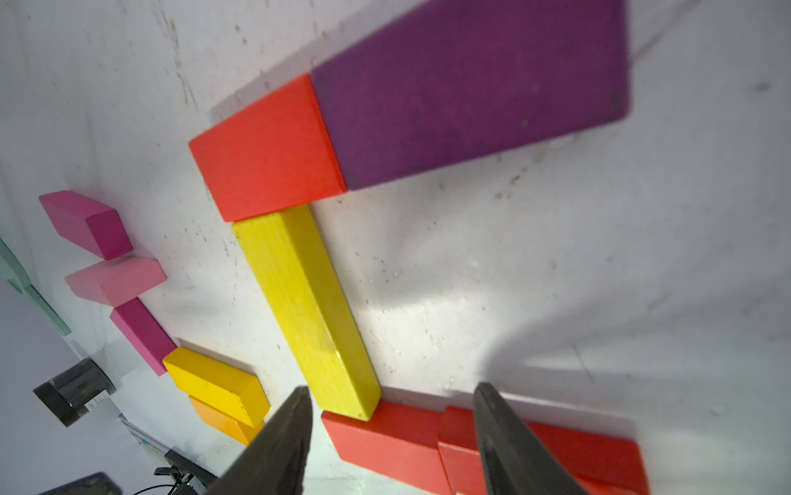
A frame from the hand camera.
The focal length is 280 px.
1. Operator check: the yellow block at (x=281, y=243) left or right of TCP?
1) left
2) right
1
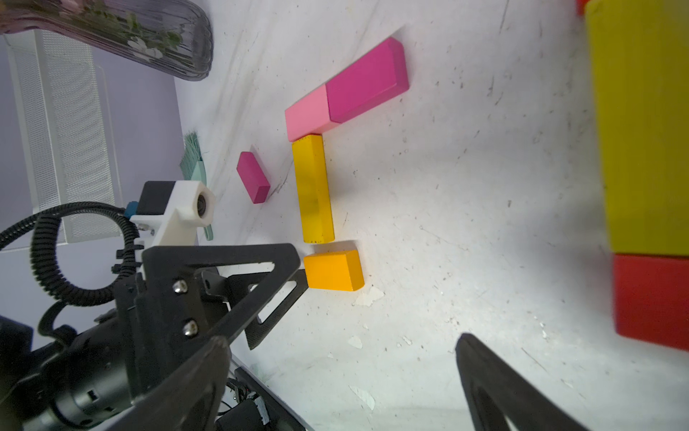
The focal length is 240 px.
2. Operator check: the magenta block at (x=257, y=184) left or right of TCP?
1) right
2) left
2
